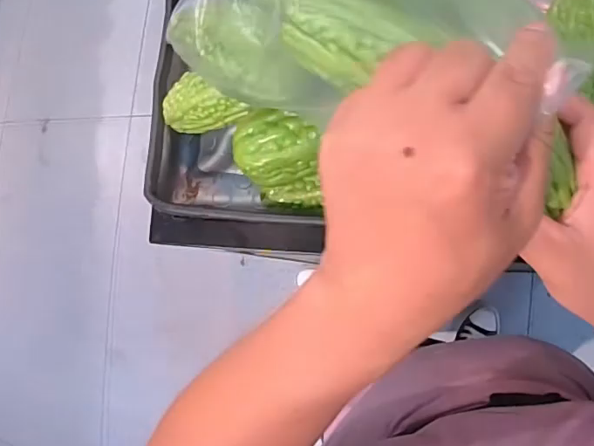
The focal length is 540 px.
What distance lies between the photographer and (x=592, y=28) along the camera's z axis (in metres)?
0.34

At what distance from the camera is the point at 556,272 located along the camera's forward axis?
257 mm

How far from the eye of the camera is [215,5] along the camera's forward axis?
1.199 ft

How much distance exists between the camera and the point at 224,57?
14.26 inches

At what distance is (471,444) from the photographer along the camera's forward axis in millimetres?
291

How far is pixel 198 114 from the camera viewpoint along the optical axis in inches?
18.62

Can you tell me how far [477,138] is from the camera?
0.16 metres

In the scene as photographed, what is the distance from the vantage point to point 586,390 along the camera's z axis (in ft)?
1.18

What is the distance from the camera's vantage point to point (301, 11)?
286 millimetres
